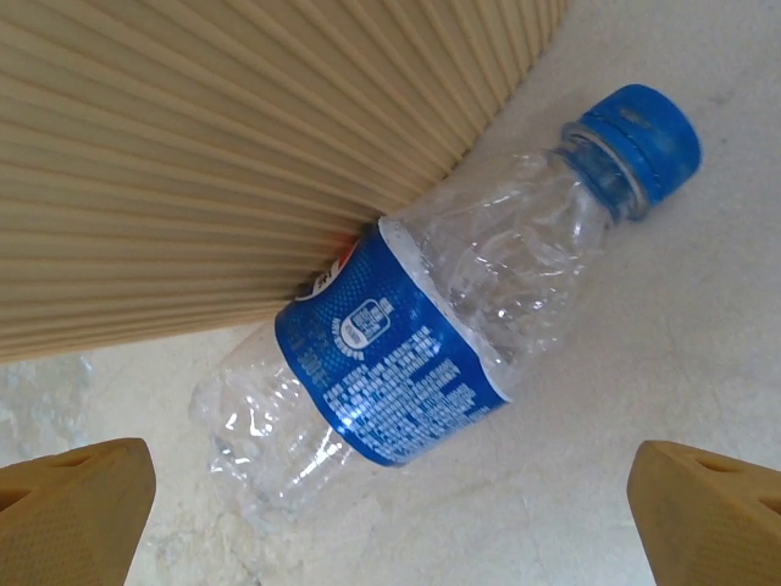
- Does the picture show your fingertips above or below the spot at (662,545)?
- Above.
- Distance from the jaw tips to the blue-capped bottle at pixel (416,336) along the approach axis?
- About 3.2 cm.
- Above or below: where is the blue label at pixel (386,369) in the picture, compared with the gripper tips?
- Above.
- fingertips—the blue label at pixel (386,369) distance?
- About 3.0 cm.
